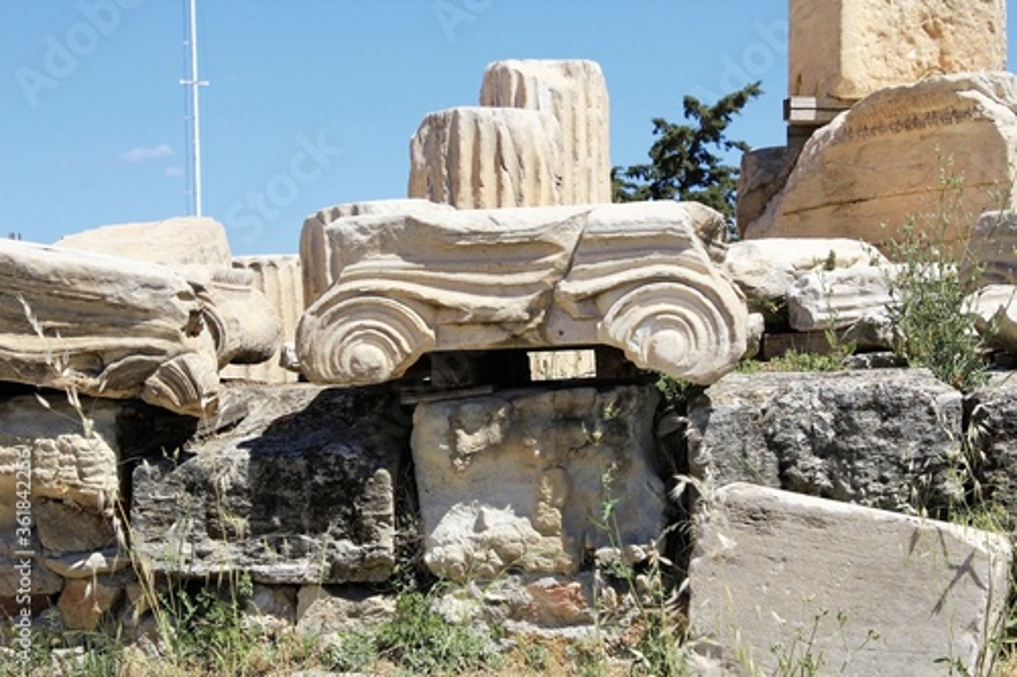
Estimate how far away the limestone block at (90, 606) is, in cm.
400.8
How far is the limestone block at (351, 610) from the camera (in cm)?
385.2
